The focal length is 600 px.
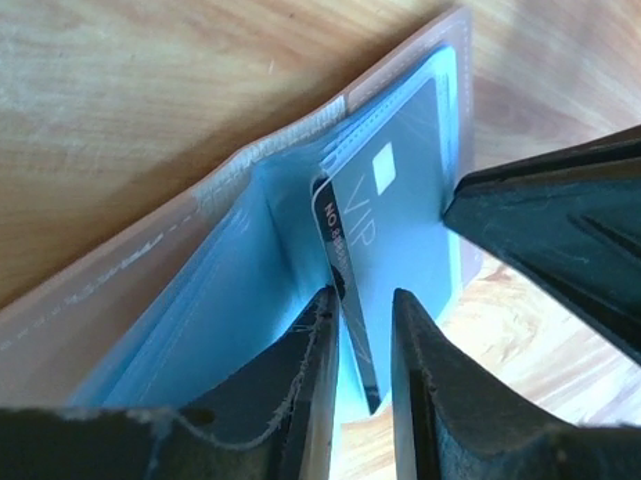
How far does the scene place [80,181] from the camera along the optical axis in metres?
0.111

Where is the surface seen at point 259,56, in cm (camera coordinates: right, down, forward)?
(-1.3, -4.0, 12.9)

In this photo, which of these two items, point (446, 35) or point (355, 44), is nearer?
point (355, 44)

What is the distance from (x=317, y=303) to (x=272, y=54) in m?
0.055

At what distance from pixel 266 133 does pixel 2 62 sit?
56 millimetres

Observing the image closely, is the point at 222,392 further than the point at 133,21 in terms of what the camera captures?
No

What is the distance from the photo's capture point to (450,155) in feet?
0.591

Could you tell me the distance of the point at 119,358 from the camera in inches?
4.90

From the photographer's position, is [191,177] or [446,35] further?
[446,35]

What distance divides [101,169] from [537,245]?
11.8cm

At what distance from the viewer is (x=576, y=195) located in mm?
154

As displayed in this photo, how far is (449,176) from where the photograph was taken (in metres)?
0.182

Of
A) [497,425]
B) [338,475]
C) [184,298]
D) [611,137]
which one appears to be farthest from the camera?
[338,475]

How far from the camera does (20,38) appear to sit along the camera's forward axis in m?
0.097

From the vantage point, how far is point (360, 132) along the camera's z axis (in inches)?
5.59

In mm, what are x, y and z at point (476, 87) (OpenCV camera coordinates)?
(51, -50, 192)

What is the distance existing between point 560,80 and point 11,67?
0.663 feet

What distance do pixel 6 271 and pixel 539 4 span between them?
185mm

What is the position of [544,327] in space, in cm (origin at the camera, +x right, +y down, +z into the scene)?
(11.9, 4.6, 31.0)

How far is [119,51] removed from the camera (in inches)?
4.26

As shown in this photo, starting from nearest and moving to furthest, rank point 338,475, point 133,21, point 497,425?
point 497,425
point 133,21
point 338,475

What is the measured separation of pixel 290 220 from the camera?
0.461 feet

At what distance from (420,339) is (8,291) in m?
0.072
